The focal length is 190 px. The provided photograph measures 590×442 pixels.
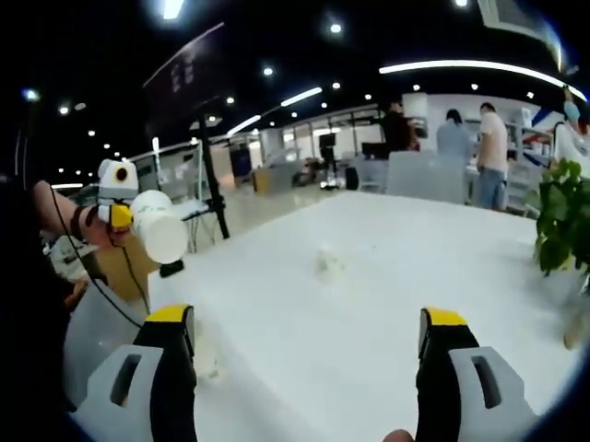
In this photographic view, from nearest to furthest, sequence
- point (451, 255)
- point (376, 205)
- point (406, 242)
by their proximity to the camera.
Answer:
point (451, 255), point (406, 242), point (376, 205)

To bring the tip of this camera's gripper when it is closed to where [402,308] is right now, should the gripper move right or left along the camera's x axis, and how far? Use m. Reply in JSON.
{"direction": "right", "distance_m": 0.172}

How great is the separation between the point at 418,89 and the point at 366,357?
569.5 cm

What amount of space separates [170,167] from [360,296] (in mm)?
6961

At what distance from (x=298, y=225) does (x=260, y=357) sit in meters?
0.583

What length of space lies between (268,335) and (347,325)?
0.455ft

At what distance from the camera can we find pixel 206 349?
0.222 metres

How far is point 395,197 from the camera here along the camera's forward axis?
1.018 meters

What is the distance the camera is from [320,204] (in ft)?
3.450

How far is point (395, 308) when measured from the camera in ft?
1.032

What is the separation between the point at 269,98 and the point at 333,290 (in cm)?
548.7

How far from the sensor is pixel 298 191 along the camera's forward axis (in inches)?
219.24

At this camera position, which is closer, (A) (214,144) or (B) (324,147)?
(B) (324,147)

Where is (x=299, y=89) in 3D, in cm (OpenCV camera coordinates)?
(-14.6, -344.6, 415.5)

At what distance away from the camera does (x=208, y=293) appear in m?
0.428

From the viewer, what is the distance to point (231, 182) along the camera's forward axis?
6.007 metres

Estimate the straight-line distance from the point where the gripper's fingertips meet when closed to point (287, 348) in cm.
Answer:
20.9

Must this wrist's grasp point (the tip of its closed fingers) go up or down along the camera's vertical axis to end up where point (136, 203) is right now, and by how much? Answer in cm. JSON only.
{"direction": "up", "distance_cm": 8.0}

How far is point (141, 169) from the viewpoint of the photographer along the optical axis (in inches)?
181.59

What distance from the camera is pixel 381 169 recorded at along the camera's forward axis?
13.141 ft

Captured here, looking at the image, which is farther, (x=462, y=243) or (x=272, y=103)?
(x=272, y=103)

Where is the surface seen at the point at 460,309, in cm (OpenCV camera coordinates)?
(29.5, 16.3, 25.6)

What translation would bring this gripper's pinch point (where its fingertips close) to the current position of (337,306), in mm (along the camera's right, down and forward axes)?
(53, 103, 224)

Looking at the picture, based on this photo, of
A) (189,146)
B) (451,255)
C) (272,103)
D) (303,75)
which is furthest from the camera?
(189,146)

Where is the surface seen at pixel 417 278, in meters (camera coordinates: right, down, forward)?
(0.254, 0.123, 0.378)

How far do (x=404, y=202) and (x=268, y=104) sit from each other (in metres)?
5.336

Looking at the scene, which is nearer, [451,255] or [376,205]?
[451,255]
